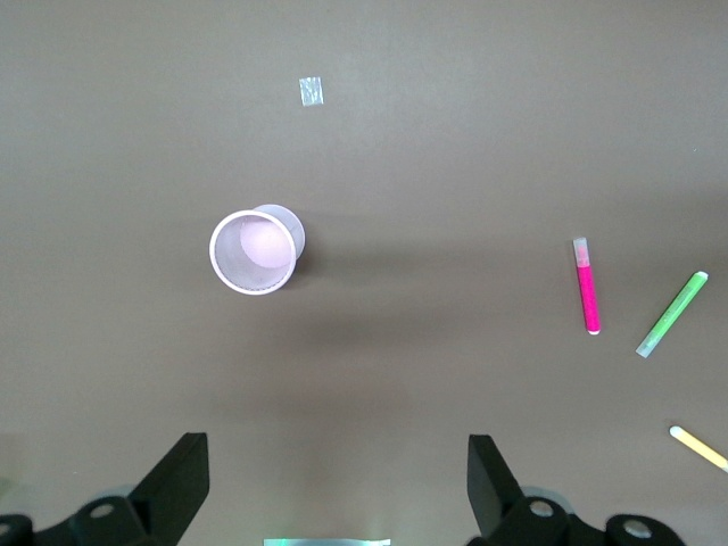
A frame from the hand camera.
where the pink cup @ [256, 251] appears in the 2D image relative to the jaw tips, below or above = above
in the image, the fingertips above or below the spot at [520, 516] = above
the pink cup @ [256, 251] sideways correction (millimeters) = left 127
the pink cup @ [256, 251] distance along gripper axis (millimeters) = 383
